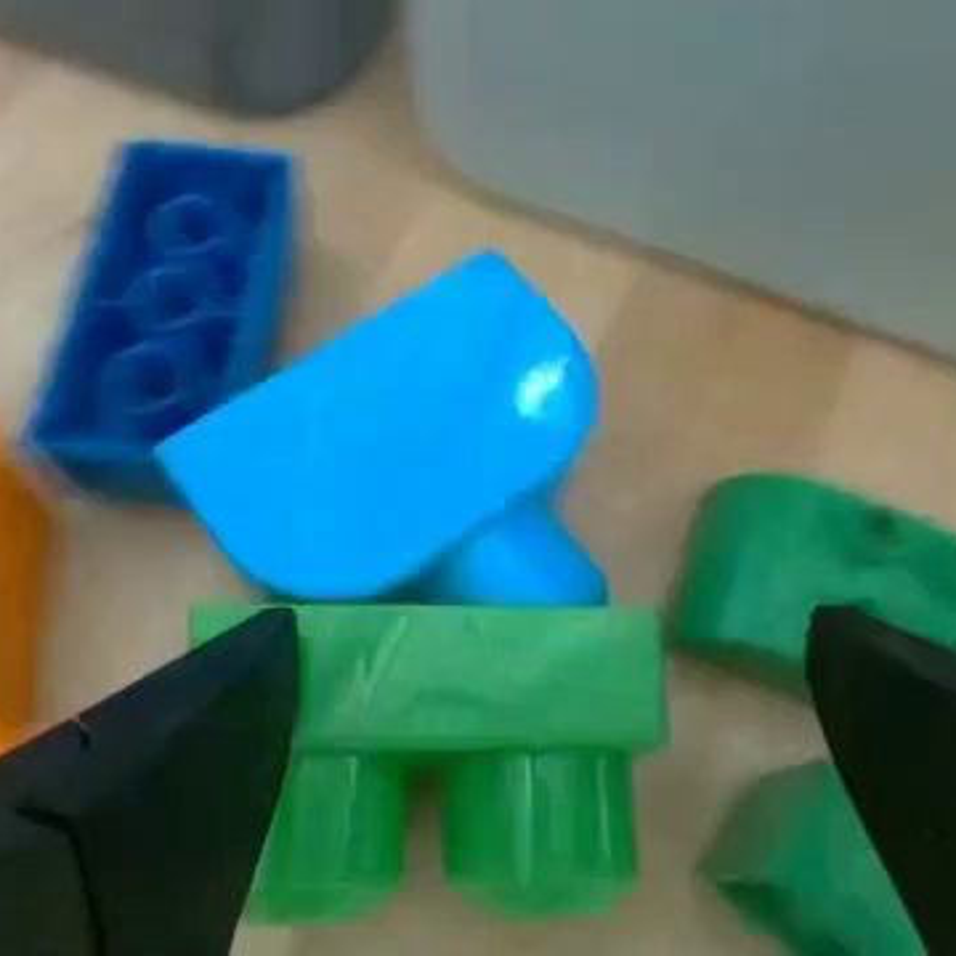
Input: Is the green block at (463, 731) leftward or rightward of the gripper?
Output: left
